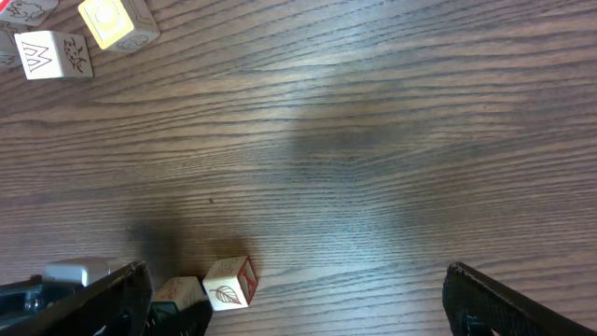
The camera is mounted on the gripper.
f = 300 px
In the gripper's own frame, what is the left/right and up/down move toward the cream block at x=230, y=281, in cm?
left: 5.1, down: 10.6
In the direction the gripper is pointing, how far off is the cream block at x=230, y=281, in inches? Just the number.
4.0
